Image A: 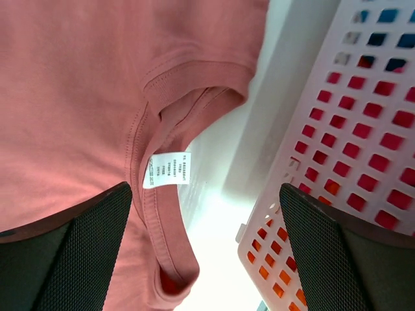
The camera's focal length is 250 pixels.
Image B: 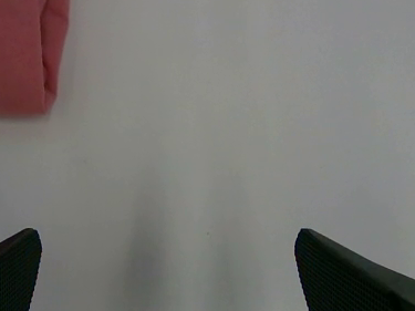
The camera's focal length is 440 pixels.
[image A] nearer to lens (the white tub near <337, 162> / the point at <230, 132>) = the white tub near <337, 162>
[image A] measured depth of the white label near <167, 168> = 18.8cm
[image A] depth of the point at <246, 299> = 33.3cm
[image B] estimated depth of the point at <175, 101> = 27.9cm
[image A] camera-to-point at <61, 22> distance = 13.8cm
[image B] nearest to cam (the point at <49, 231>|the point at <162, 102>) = the point at <49, 231>
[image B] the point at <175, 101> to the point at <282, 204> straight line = 9.3cm
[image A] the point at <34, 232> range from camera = 7.4cm
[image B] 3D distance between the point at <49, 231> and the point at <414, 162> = 22.2cm
